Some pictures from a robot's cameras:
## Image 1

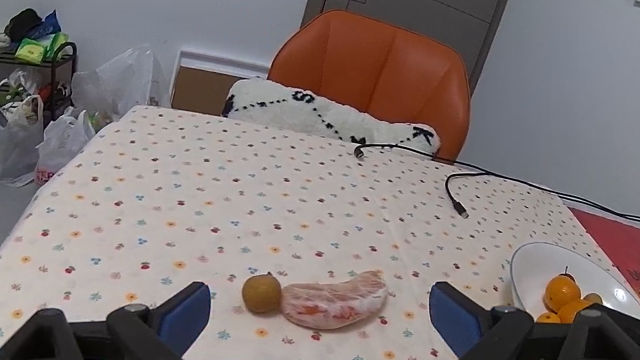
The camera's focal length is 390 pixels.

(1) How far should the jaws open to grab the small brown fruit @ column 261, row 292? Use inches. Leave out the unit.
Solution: 1.0
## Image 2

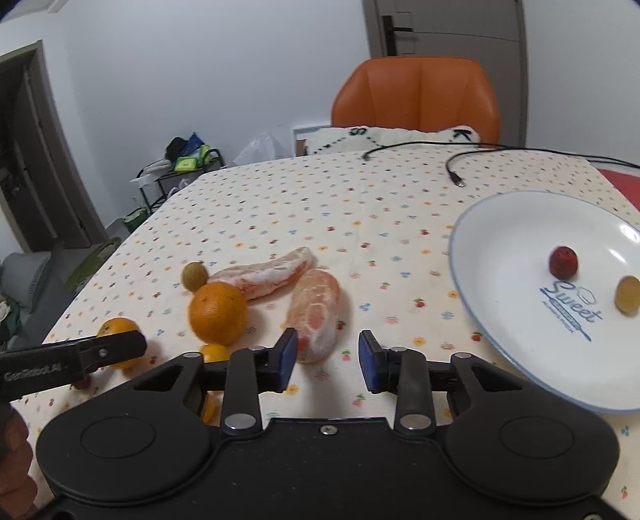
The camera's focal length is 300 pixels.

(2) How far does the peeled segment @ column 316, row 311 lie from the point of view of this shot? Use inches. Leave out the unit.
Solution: 6.7
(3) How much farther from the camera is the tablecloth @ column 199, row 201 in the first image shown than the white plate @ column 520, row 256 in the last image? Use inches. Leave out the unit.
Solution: 5.6
